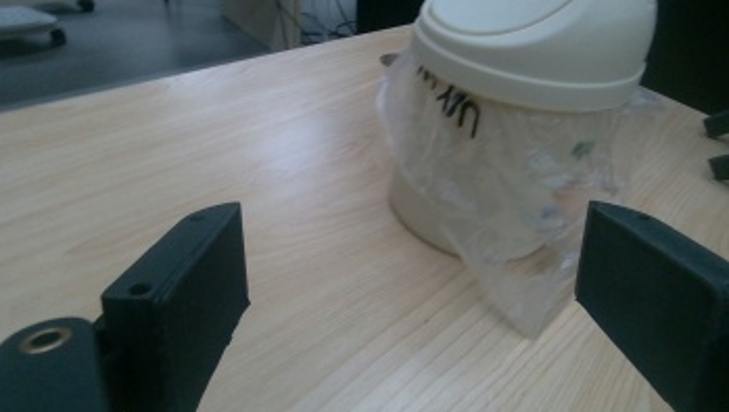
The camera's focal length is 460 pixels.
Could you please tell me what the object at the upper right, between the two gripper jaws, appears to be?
A small tabletop bin
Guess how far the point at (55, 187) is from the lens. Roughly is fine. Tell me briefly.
32 centimetres, roughly.
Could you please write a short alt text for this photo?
A robot gripper's two dark jaws reach over a wooden table toward a lidded, cream-coloured container.
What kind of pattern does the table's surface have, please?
Light wood grain
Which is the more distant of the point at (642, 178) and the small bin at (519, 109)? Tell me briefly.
My answer is the point at (642, 178).
